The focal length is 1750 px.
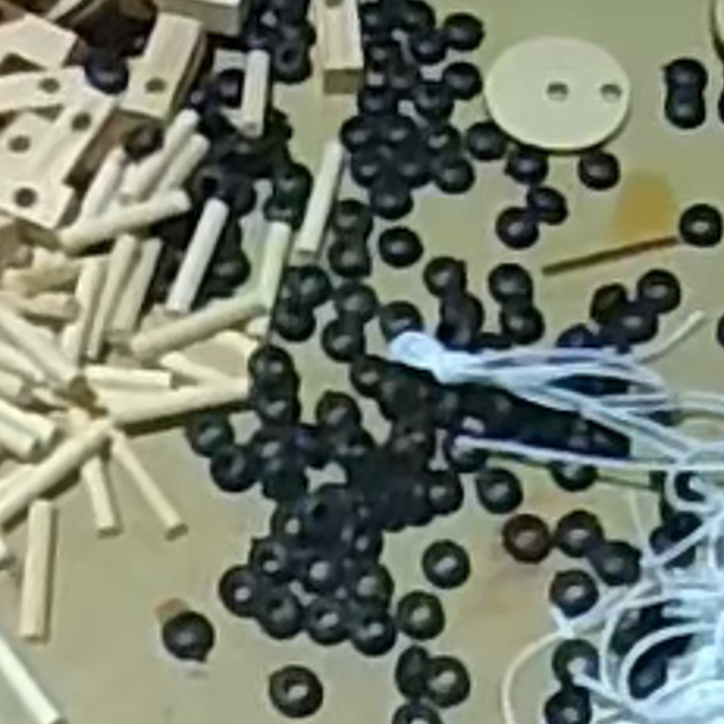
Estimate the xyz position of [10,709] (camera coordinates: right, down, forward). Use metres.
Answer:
(-0.070, 0.069, 0.345)

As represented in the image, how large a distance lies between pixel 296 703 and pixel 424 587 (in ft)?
0.119

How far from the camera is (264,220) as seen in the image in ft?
1.321

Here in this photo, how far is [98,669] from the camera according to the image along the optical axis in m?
0.348

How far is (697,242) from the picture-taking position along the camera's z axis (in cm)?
40.2

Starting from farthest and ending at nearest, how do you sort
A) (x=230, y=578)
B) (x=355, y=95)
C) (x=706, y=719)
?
1. (x=355, y=95)
2. (x=230, y=578)
3. (x=706, y=719)

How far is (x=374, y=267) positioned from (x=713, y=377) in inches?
3.14

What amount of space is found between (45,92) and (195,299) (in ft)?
0.217

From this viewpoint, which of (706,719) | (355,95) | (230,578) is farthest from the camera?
(355,95)

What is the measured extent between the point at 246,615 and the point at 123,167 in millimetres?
110

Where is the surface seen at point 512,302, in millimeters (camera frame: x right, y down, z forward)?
(34, -13, 393)

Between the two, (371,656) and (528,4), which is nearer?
(371,656)

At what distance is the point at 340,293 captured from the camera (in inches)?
15.54

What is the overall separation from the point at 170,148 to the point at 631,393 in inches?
4.69

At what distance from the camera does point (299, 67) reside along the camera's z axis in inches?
16.81

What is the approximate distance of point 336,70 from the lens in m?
0.423

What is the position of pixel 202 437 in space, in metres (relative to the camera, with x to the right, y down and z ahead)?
(-0.034, 0.016, 0.374)

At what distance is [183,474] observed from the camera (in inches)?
14.54

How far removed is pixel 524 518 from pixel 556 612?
0.023 meters

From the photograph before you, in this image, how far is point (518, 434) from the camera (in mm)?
373

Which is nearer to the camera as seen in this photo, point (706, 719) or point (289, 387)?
point (706, 719)

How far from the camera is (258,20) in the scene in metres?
0.433

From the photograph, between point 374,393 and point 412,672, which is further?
point 374,393
